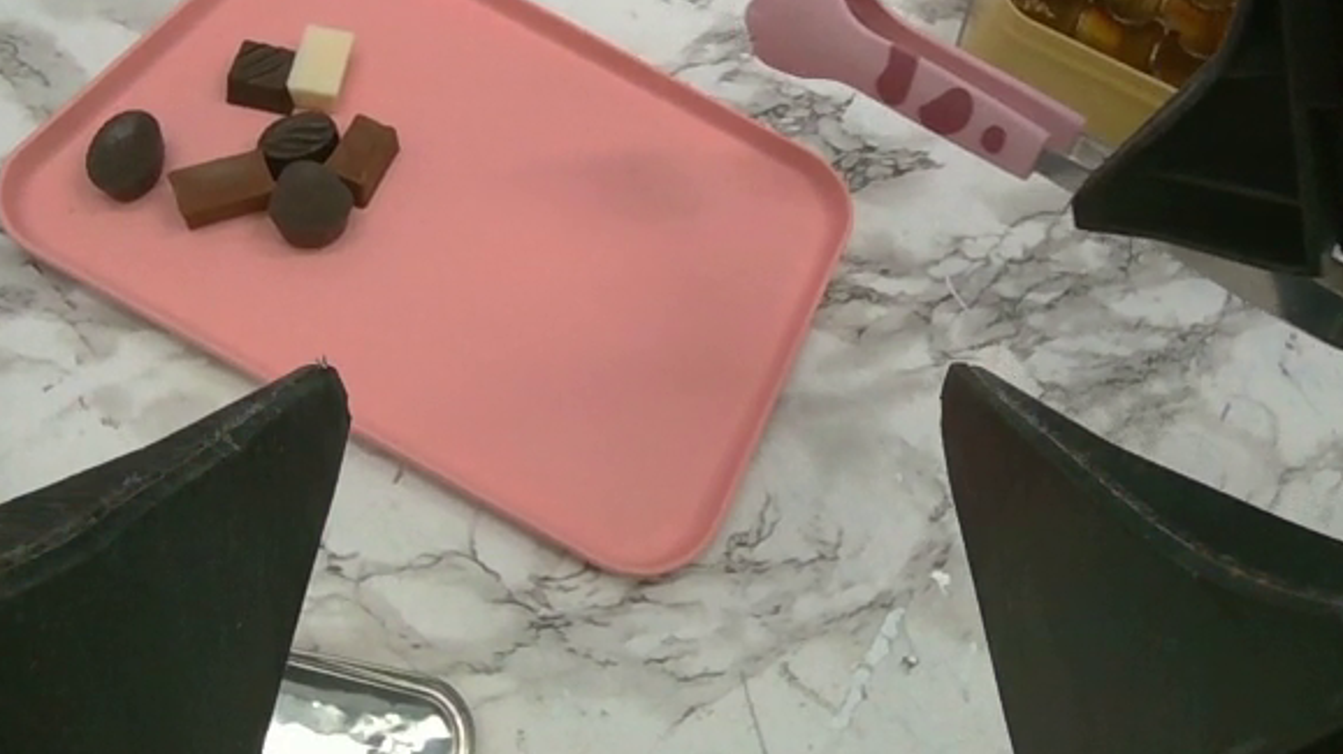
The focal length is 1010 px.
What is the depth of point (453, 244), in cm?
42.1
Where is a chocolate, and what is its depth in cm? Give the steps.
Pixel: (124, 154)
Edges: (96, 187), (159, 125)
Apparent size = sqrt((159 - 96)**2 + (187 - 125)**2) = 88 px
Actual size ~ 3.3 cm
Depth = focal length * actual size / apparent size = 1010 * 3.3 / 88 = 37.9 cm
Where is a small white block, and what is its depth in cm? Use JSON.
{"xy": [321, 61], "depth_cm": 43.2}
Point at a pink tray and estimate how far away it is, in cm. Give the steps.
Pixel: (553, 307)
Edges: (130, 49), (775, 397)
Apparent size = sqrt((775 - 130)**2 + (397 - 49)**2) = 733 px
Actual size ~ 31.1 cm
Depth = focal length * actual size / apparent size = 1010 * 31.1 / 733 = 42.9 cm
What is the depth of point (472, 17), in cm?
48.3
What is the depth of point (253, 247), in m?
0.40
